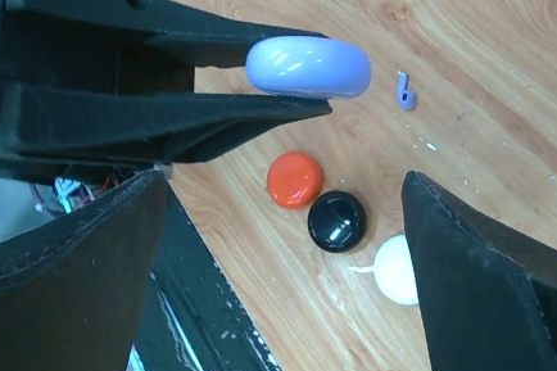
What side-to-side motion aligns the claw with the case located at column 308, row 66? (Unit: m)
Estimate: 0.008 metres to the right.
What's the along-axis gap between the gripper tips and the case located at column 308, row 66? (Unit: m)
0.049 metres forward.
